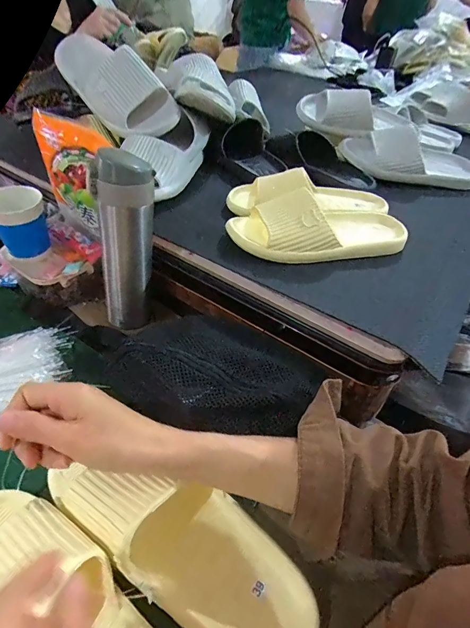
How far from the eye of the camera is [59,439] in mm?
257

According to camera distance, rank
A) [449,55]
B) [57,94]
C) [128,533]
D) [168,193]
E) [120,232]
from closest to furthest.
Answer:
[128,533] < [120,232] < [168,193] < [57,94] < [449,55]

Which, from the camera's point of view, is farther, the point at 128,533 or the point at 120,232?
the point at 120,232

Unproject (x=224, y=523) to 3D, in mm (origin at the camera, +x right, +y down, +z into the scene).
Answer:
(-10, 185, 313)

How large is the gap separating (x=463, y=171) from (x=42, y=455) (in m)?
0.814

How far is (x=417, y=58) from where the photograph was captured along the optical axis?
1.357 m

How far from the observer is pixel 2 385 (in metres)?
0.383

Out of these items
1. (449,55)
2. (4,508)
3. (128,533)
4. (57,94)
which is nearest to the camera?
(128,533)

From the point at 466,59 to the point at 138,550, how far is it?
1.635 m

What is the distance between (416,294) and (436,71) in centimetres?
80.1

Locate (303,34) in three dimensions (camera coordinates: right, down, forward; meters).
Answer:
(0.301, -1.222, 1.548)

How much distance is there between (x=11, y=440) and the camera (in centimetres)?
26.5

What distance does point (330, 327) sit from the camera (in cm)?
39.1

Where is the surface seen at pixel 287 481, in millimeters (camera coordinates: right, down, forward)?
(42, 136, 286)

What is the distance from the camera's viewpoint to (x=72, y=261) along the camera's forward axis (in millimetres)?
504

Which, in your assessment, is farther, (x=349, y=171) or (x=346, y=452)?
(x=349, y=171)

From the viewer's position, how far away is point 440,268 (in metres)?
0.938

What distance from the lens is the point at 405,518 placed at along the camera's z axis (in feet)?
0.874

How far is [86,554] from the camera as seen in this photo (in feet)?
0.811

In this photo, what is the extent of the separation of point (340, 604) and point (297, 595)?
40mm

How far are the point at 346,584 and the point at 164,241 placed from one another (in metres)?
0.418

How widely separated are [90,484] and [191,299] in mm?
273

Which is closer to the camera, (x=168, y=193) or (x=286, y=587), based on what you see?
(x=286, y=587)
